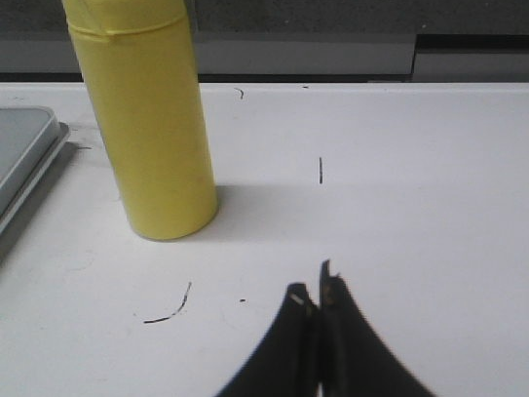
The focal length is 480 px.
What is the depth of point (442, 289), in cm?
29.6
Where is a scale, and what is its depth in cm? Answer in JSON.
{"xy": [24, 153], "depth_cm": 34.7}
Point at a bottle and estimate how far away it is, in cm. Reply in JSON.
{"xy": [146, 120], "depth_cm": 27.0}
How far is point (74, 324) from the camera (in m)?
0.27
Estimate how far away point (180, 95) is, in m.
0.28
